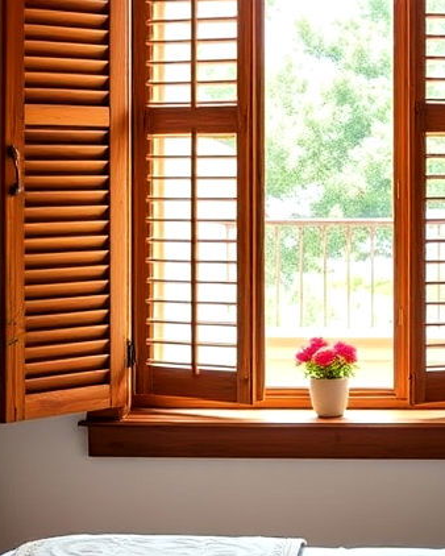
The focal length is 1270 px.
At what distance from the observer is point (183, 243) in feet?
14.3

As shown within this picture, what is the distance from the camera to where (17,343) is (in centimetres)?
403

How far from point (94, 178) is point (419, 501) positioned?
4.92 feet

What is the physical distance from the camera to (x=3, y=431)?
14.4ft

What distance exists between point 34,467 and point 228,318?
0.82 m

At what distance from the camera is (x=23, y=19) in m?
3.97

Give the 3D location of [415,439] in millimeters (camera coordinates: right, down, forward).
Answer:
(628, 525, 4139)

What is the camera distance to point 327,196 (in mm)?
6925

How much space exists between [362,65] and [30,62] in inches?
124

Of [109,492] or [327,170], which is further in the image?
[327,170]

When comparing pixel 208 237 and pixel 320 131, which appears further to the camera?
pixel 320 131

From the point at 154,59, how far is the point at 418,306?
1239 millimetres

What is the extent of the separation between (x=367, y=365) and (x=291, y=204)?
37.5 inches

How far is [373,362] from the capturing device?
662cm

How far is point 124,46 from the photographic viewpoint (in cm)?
424

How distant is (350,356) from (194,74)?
1091 millimetres

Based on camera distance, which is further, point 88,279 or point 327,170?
point 327,170

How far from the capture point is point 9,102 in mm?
3970

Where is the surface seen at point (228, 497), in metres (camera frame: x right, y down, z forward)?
(0.02, 0.73, 4.27)

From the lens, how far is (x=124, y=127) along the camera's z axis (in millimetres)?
4267

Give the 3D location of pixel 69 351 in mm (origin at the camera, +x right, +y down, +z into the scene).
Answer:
(-489, 233, 4152)
